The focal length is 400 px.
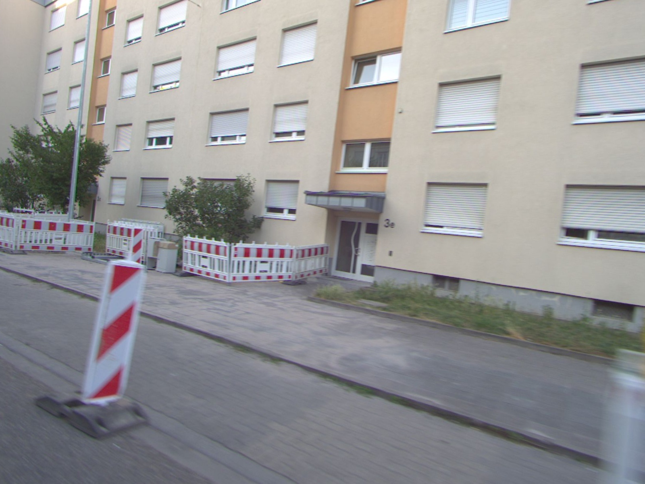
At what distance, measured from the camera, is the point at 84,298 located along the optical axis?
24.1 feet

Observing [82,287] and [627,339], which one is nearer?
[627,339]

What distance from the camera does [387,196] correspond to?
39.8 ft

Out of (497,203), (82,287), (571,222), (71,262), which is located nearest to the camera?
(82,287)

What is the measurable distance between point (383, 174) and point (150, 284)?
24.3 feet

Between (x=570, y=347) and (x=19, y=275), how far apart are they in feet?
36.4

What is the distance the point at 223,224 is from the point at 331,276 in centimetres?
412

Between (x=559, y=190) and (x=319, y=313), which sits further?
(x=559, y=190)

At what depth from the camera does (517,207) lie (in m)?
9.96

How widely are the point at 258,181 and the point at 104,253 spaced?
6003 millimetres

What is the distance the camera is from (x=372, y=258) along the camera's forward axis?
42.9 feet

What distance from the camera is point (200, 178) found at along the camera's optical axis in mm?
17524

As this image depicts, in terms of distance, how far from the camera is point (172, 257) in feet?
38.6

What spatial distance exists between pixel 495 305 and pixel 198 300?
6284 millimetres

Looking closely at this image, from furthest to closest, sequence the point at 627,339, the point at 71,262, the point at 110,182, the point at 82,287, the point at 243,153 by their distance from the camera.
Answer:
the point at 110,182 > the point at 243,153 > the point at 71,262 > the point at 82,287 > the point at 627,339

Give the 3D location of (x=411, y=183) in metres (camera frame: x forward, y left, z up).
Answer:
(11.67, -2.63, 1.66)

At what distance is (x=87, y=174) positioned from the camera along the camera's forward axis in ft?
59.3

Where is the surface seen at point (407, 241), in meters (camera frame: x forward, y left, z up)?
(11.67, -2.50, 0.02)

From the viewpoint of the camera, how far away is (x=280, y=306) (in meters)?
8.37

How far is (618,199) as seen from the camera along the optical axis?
29.0 feet

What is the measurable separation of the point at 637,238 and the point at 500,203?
304cm

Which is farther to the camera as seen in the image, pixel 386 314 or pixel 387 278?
pixel 387 278

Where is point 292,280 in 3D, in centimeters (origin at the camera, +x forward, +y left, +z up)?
(1187, 88, -110)
